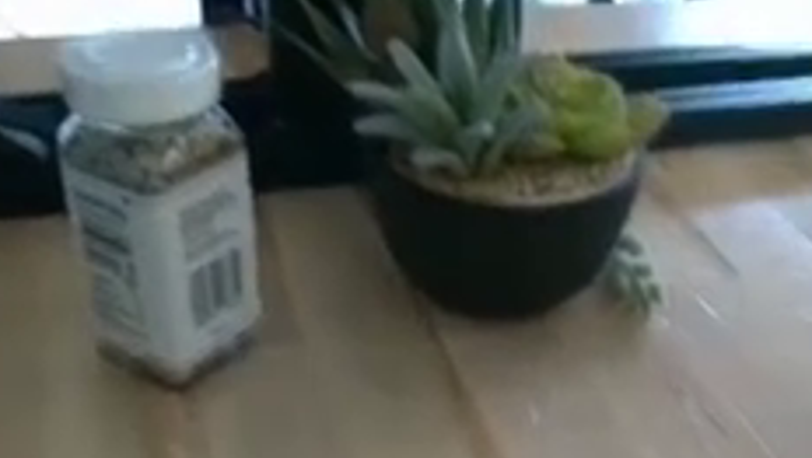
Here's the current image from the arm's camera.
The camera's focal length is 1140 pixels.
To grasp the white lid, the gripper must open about 4.2 cm.
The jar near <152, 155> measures 5.4 cm across.
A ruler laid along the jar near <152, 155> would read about 10.9 cm.
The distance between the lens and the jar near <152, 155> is 32.5 cm.
